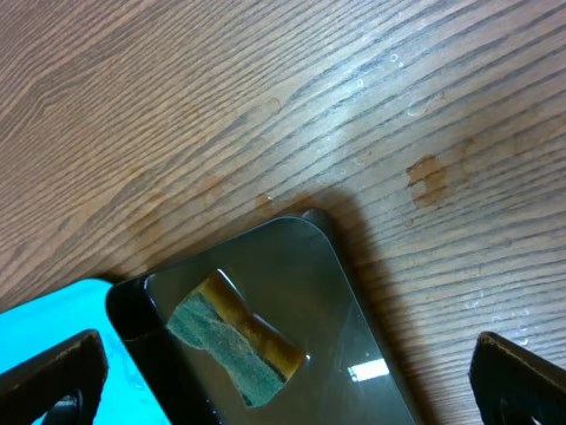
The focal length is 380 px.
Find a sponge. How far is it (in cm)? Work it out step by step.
Pixel: (212, 322)
Edges: (188, 294), (281, 387)
Span in the image = √((281 − 188)² + (387 − 294)²) = 132 px
Real span ≈ 9.0 cm
Depth = focal length × real span / span in the image = 380 × 9.0 / 132 = 25.9 cm
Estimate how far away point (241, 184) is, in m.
0.264
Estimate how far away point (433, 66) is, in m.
0.206
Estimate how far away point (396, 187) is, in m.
0.231
